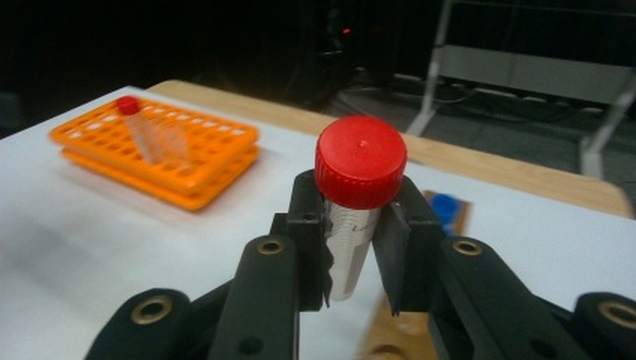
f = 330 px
Looking at the picture, what's the actual width of the red cap at 360,149, in cm? 2.1 centimetres
